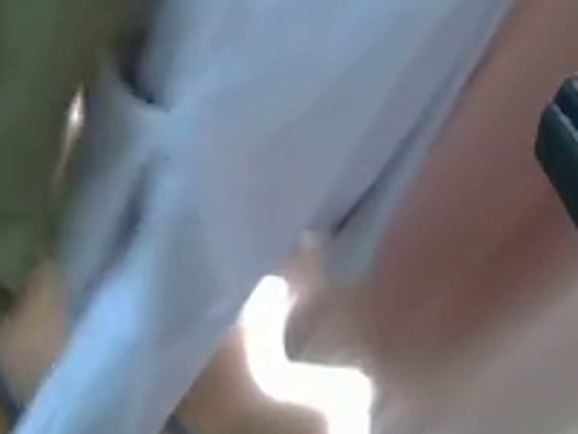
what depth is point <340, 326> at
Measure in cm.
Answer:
108.9 cm
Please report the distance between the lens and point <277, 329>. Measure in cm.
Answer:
120.0 cm
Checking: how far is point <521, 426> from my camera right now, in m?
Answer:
0.938 m
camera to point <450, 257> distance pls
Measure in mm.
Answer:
899 mm
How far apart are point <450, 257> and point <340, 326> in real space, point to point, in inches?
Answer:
8.9 in
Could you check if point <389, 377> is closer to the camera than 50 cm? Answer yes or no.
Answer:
no
